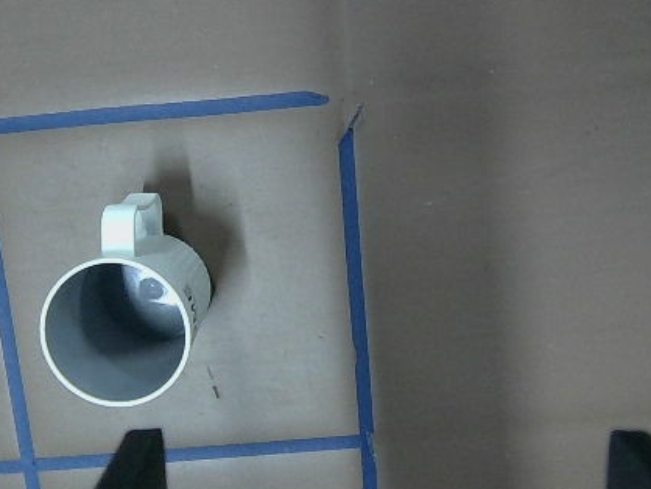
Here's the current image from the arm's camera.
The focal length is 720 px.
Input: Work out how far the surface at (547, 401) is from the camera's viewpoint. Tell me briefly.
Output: Close to 50.0 centimetres.
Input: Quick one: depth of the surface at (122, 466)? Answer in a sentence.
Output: The camera is 13.3 centimetres from the surface at (122, 466).
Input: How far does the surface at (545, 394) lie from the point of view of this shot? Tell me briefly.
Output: 49.9 centimetres from the camera.
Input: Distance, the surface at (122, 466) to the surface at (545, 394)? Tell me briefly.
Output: Straight line: 41.7 centimetres.
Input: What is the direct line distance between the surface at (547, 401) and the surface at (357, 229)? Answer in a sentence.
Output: It comes to 17.7 centimetres.
